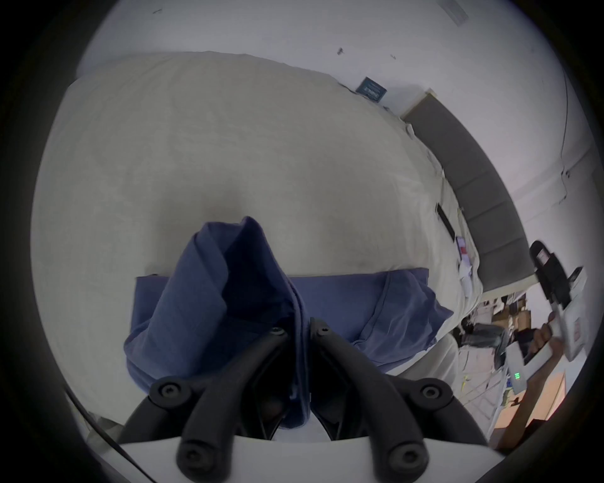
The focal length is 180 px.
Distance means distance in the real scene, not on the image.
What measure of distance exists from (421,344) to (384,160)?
1.520 ft

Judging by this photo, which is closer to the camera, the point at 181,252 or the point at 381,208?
the point at 181,252

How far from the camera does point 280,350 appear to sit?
0.074 meters

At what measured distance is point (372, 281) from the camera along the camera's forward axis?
0.860 feet

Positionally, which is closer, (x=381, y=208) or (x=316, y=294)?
(x=316, y=294)

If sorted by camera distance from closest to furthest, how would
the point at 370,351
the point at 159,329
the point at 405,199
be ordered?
the point at 159,329, the point at 370,351, the point at 405,199

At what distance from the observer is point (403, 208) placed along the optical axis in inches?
15.52

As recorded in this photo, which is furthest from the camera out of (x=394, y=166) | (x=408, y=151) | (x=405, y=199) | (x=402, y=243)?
(x=408, y=151)

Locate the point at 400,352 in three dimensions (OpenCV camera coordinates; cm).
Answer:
(15.7, 17.6, 22.2)

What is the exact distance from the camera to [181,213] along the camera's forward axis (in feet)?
0.590

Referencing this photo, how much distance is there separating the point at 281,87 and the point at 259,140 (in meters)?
0.301

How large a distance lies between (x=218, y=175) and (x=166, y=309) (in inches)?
7.41

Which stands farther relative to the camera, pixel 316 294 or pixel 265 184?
pixel 265 184

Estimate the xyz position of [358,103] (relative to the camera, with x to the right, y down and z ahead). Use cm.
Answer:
(24.6, -60.9, 60.3)

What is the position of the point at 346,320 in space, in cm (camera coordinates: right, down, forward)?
(5.7, 10.3, 21.3)

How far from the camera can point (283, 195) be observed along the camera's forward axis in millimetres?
253

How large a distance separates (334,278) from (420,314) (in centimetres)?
17.7

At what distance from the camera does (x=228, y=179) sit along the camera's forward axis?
222mm

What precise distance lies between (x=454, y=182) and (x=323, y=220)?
819 mm

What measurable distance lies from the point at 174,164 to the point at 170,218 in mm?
85

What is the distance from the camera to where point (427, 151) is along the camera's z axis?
0.703 metres

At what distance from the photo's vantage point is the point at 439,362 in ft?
0.993

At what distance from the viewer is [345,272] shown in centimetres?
25.8
